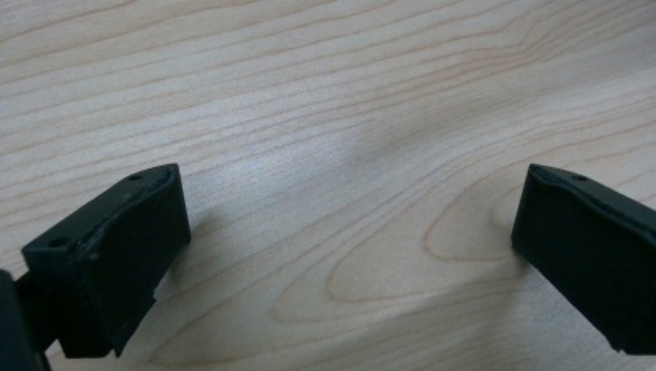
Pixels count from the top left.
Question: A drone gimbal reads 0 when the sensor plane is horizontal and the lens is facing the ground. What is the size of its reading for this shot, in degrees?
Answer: Approximately 23°.

